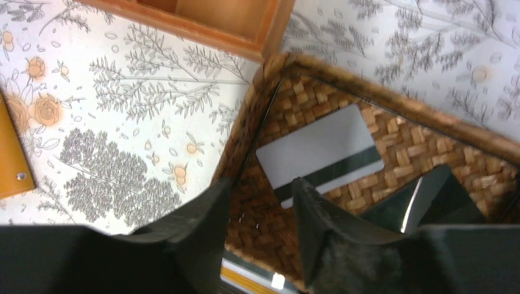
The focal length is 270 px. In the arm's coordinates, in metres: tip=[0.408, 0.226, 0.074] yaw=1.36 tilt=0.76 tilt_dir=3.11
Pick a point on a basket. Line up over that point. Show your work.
Basket: pixel (425, 139)
Spot straight below the gripper: (275, 162)
Offset right in the picture ≈ 0.109 m
Offset up in the picture ≈ 0.019 m
Picture right, in the arm's axes = (cos(yaw), sin(yaw)) = (cos(1.36), sin(1.36)) = (0.209, 0.978)
Picture up, in the arm's axes = (-sin(yaw), cos(yaw)) = (-0.978, 0.209)
Move = offset right × picture right + offset up × picture up = 0.109 × (0.209, 0.978) + 0.019 × (-0.978, 0.209) = (0.004, 0.111) m
Target = tip + move = (0.408, 0.226) + (0.004, 0.111) = (0.412, 0.337) m
Length of the move = √(0.004² + 0.111²) = 0.111 m
Lined up before moving (within 0.02 m)? 0.111 ≥ 0.02, so no
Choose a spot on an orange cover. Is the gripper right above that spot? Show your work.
Orange cover: pixel (16, 183)
Spot straight below the gripper: (275, 162)
Offset right in the picture ≈ -0.243 m
Offset up in the picture ≈ -0.022 m
Picture right, in the arm's axes = (cos(yaw), sin(yaw)) = (cos(1.36), sin(1.36)) = (0.209, 0.978)
Picture up, in the arm's axes = (-sin(yaw), cos(yaw)) = (-0.978, 0.209)
Move = offset right × picture right + offset up × picture up = -0.243 × (0.209, 0.978) + (-0.022) × (-0.978, 0.209) = (-0.029, -0.242) m
Target = tip + move = (0.408, 0.226) + (-0.029, -0.242) = (0.379, -0.016) m
Length of the move = √((-0.029)² + (-0.242)²) = 0.244 m
Lined up (within 0.02 m)? 0.244 ≥ 0.02, so no
